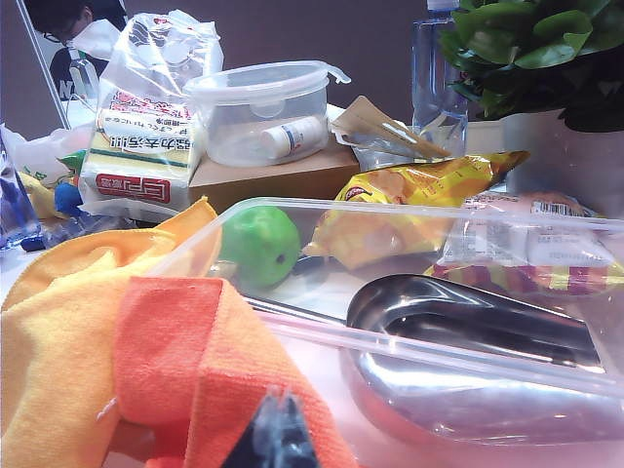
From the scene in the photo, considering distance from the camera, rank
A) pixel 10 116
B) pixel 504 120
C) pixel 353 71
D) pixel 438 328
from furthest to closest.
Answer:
pixel 10 116 > pixel 353 71 > pixel 504 120 > pixel 438 328

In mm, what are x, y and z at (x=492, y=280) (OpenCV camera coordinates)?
(133, 36, 337)

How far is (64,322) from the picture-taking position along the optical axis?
0.251 metres

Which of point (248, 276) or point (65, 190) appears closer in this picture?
point (248, 276)

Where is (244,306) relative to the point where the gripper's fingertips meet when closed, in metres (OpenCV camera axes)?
(-0.024, -0.004, 0.104)

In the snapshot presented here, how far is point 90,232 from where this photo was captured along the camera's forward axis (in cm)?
51.4

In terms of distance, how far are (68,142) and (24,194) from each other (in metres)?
0.092

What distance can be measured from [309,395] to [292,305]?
8.58 inches

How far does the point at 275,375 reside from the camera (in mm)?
176

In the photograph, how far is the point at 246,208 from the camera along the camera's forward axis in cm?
35.0

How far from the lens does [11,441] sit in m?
0.234

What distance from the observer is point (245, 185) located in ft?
1.456

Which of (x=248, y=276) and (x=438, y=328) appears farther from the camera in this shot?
(x=248, y=276)

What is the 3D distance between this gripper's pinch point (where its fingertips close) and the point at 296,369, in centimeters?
8.9

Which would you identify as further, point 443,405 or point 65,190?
point 65,190

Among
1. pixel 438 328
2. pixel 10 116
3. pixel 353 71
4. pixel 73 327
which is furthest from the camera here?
pixel 10 116

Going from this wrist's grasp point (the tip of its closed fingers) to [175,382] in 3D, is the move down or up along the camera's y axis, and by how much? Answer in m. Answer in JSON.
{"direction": "down", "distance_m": 0.038}

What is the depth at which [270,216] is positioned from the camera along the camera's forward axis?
361 millimetres

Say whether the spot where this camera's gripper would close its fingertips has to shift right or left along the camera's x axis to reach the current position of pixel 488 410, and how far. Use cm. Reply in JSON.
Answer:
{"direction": "right", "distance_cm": 8.6}

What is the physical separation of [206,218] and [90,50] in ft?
1.365

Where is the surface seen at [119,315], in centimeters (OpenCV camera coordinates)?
(-11.1, 4.6, 24.9)

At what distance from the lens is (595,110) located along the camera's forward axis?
0.321 metres

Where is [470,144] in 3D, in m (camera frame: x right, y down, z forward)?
(0.199, -0.114, 0.580)

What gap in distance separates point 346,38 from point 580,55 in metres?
0.376

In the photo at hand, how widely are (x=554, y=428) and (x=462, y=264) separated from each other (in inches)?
6.38

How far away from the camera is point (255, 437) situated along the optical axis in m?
0.082

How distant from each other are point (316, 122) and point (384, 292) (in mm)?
250
